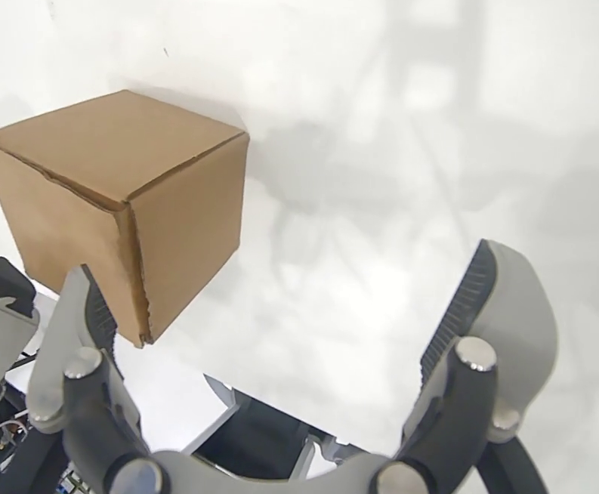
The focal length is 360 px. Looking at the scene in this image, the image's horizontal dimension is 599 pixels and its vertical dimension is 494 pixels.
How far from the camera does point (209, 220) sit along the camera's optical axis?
6.38 inches

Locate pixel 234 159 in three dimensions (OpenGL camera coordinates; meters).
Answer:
(-0.027, 0.040, -0.163)

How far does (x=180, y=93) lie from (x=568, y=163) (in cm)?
15.8

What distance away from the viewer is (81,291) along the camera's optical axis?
0.101m

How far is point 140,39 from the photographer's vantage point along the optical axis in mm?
159

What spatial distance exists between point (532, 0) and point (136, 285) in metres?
0.156

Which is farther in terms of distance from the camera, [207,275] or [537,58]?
[207,275]

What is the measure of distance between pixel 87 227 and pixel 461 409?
0.390 ft

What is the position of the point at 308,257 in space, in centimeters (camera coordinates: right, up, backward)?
(0.7, -0.5, -19.4)

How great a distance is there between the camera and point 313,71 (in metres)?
0.141

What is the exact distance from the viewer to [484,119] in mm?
130

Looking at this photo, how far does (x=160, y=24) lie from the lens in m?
0.152

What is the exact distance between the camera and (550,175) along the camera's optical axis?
132 millimetres

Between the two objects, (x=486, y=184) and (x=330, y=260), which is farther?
(x=330, y=260)

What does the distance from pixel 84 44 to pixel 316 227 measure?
0.154m

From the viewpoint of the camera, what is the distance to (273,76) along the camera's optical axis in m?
0.147

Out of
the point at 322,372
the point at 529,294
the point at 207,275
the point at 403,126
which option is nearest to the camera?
the point at 529,294

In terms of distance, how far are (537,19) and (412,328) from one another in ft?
0.456

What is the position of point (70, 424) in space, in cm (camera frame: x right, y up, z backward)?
(-4.6, -3.6, -6.8)

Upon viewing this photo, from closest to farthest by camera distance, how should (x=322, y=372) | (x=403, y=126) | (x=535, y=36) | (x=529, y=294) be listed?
(x=529, y=294) < (x=535, y=36) < (x=403, y=126) < (x=322, y=372)

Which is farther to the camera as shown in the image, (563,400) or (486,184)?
(563,400)

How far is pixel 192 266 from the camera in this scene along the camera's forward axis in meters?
0.162

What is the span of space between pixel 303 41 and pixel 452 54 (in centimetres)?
5.2
